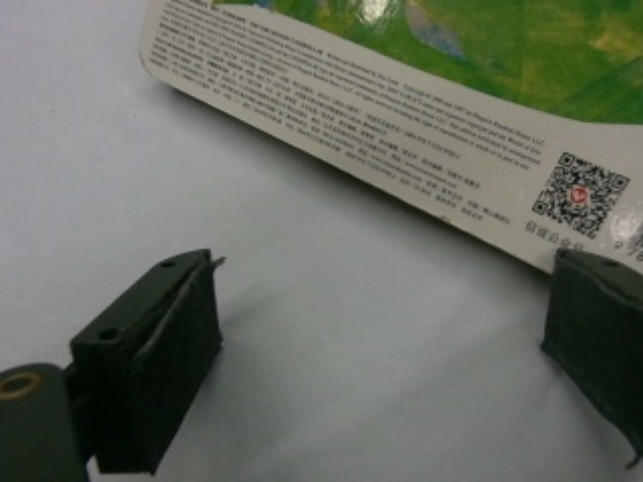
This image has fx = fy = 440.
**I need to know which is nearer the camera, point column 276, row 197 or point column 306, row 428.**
Point column 306, row 428.

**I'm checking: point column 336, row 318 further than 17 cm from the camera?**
No.

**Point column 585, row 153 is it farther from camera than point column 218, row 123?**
No.

